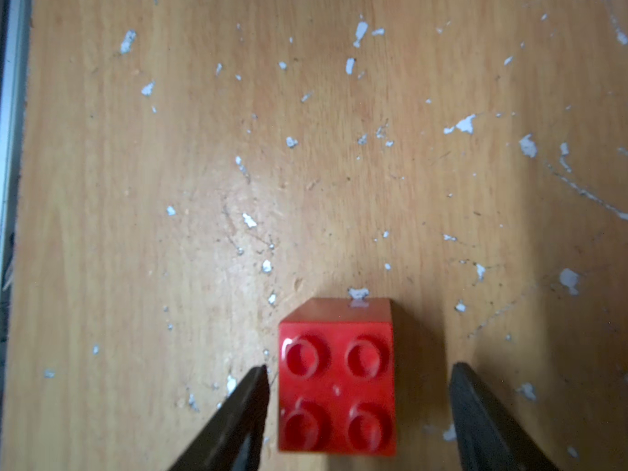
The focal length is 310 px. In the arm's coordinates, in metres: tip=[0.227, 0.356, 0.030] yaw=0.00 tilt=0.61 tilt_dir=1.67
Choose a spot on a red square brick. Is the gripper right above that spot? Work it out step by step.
Red square brick: pixel (336, 387)
Where the gripper would land: (353, 382)
Offset right in the picture ≈ -0.003 m
Offset up in the picture ≈ 0.005 m
Picture right, in the arm's axes = (cos(yaw), sin(yaw)) = (cos(0.00), sin(0.00)) = (1.000, 0.000)
Picture up, in the arm's axes = (-sin(yaw), cos(yaw)) = (0.000, 1.000)
Move = offset right · picture right + offset up · picture up = -0.003 · (1.000, 0.000) + 0.005 · (0.000, 1.000) = (-0.003, 0.005) m
New position = tip + move = (0.227, 0.356) + (-0.003, 0.005) = (0.224, 0.361) m
Length of the move = √((-0.003)² + 0.005²) = 0.006 m
Lined up (within 0.02 m)? 0.006 < 0.02, so yes
